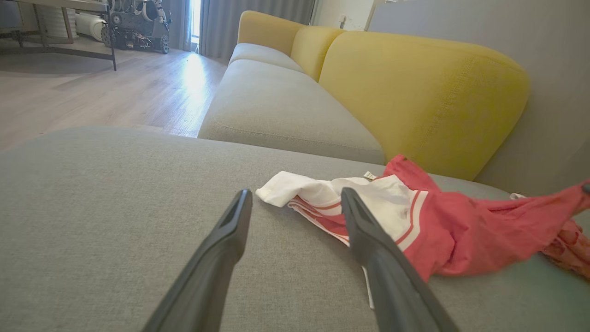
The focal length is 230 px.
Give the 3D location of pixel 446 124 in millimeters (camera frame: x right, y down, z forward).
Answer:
(419, -143, 614)

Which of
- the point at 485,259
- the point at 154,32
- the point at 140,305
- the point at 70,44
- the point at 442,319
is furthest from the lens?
the point at 154,32

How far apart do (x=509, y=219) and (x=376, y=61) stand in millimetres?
794

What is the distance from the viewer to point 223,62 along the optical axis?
297.0 centimetres

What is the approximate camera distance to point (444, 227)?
270 millimetres

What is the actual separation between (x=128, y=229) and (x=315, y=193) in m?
0.191

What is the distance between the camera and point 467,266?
0.774 feet

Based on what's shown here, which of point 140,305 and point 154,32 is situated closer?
point 140,305

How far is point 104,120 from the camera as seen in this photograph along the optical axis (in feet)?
3.507

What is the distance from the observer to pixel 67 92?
121.2 centimetres

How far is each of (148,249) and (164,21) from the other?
3.303 meters

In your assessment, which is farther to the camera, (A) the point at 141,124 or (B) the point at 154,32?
(B) the point at 154,32

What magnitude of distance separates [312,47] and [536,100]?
4.941ft

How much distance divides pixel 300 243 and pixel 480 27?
108.7 centimetres

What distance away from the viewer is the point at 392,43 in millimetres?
849

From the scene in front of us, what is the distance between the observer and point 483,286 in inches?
10.03

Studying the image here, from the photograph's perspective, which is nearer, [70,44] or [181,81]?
[181,81]

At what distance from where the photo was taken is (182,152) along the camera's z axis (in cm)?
35.1

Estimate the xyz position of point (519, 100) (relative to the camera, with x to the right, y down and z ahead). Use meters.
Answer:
(0.633, -0.213, 0.605)

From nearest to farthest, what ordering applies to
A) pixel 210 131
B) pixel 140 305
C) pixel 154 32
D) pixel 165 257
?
1. pixel 140 305
2. pixel 165 257
3. pixel 210 131
4. pixel 154 32

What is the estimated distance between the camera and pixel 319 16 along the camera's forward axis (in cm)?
270.7

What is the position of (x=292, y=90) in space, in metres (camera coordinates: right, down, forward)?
(-0.012, -0.357, 0.938)

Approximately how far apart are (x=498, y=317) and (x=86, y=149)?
0.550 metres
